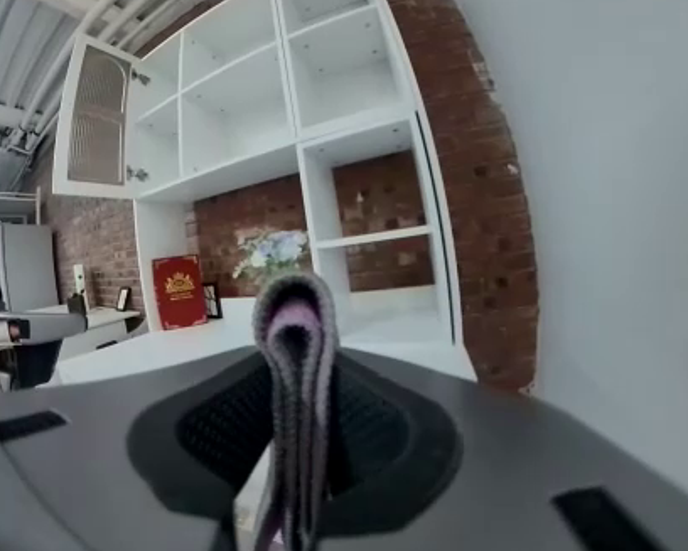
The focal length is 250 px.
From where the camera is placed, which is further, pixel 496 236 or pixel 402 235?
pixel 496 236

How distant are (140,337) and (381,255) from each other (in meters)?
0.886

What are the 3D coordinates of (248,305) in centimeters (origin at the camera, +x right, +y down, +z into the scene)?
(-35.7, 12.4, 93.4)

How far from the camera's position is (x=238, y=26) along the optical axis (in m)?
0.608

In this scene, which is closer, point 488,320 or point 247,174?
point 247,174

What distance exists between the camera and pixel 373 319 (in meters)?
0.757

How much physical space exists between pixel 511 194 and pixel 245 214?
96.8 centimetres

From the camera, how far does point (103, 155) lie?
1.895 ft

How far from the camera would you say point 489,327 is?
0.813m

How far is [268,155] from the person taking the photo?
0.586 metres

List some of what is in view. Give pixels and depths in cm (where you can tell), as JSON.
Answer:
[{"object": "cloth", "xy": [299, 445]}, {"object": "shelf", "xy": [378, 236], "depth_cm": 56.9}]

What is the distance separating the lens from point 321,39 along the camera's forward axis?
513 mm

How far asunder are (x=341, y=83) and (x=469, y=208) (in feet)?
1.955

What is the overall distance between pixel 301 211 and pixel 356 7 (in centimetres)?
82.6

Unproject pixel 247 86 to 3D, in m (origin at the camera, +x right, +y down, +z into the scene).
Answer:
(-0.318, -0.630, 0.658)

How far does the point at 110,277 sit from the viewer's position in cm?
129.5

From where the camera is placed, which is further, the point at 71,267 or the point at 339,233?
the point at 71,267

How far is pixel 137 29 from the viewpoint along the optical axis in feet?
2.564
